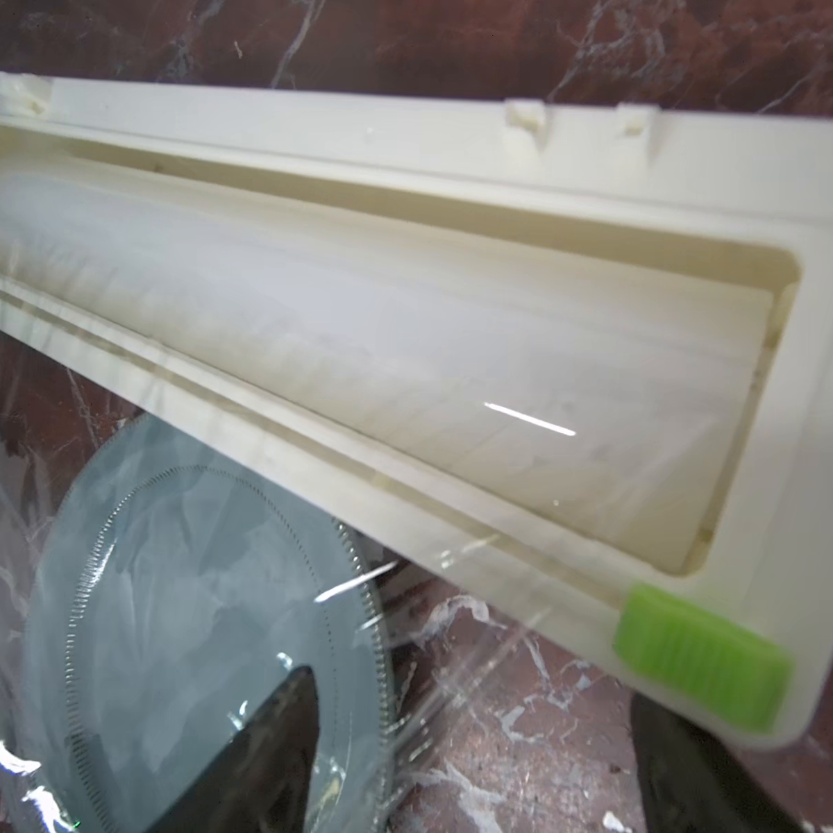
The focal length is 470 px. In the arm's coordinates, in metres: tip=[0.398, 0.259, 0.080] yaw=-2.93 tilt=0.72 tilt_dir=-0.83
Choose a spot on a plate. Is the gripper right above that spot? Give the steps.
Plate: at (178, 609)
Where the gripper would land: (556, 609)
Error right in the picture ≈ -0.165 m
Error up in the picture ≈ -0.013 m
Picture right, in the arm's axes = (cos(yaw), sin(yaw)) = (cos(-2.93), sin(-2.93)) = (-0.978, -0.210)
Picture up, in the arm's axes = (-sin(yaw), cos(yaw)) = (0.210, -0.978)
Move = error right × picture right + error up × picture up = -0.165 × (-0.978, -0.210) + (-0.013) × (0.210, -0.978) = (0.159, 0.047) m
Target = tip + move = (0.398, 0.259) + (0.159, 0.047) = (0.557, 0.306) m
Length of the move = √(0.159² + 0.047²) = 0.166 m
Lined up (within 0.02 m)? 0.166 ≥ 0.02, so no
